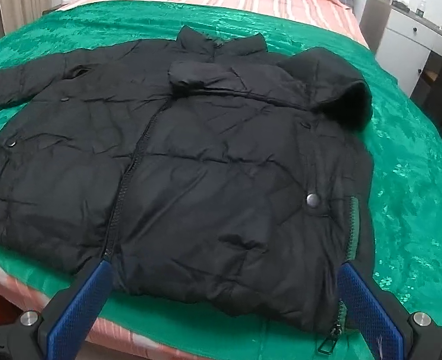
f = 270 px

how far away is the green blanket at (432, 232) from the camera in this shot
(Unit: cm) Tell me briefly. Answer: Roughly 26.1 cm.
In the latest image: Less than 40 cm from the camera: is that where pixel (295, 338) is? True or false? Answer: True
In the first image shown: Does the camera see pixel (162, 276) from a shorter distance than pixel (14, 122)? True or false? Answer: True
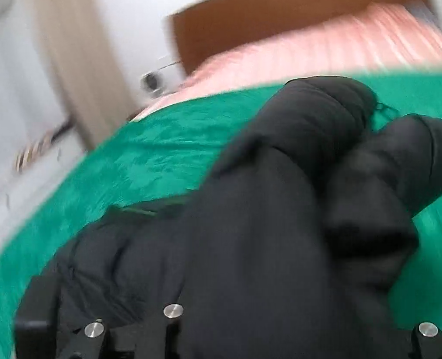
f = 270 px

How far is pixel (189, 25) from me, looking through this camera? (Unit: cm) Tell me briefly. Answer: The depth is 175.9 cm.
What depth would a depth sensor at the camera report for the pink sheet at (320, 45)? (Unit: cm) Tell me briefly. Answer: Approximately 130.4 cm.
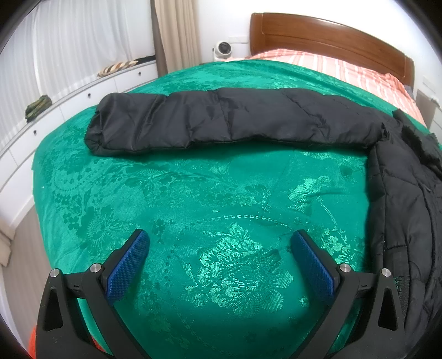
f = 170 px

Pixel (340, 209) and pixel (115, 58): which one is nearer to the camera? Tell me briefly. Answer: Pixel (340, 209).
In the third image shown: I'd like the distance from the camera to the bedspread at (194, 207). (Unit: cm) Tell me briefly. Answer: 12.3 cm or so.
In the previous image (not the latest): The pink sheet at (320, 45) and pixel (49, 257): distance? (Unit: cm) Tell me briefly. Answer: The distance is about 158.6 cm.
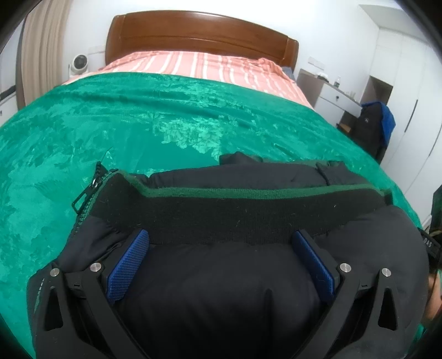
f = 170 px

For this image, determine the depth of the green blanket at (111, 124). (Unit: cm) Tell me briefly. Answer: Around 26.7 cm.
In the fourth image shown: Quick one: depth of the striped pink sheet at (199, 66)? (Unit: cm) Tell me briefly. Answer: Close to 92.3 cm.
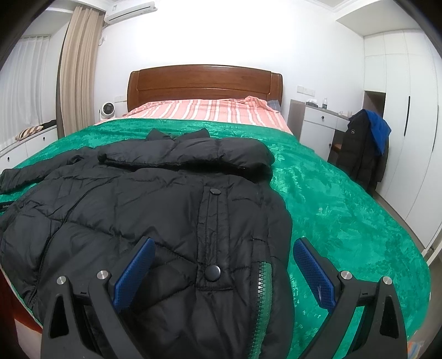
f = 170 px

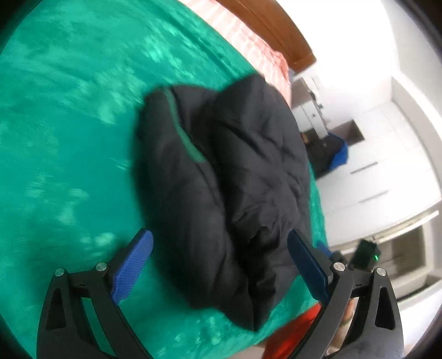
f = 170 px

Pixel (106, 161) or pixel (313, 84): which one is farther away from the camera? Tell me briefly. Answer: It would be pixel (313, 84).
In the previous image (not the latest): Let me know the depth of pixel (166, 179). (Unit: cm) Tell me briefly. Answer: It's roughly 22.7 cm from the lens.
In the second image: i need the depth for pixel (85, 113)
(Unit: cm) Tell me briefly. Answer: Its depth is about 202.4 cm.
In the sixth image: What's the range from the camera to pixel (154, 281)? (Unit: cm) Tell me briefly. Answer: It's roughly 14.3 cm from the lens.
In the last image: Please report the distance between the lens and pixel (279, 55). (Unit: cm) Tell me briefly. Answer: It's 128.3 cm away.
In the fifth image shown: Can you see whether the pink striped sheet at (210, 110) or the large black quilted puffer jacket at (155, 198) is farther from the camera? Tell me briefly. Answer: It's the pink striped sheet.
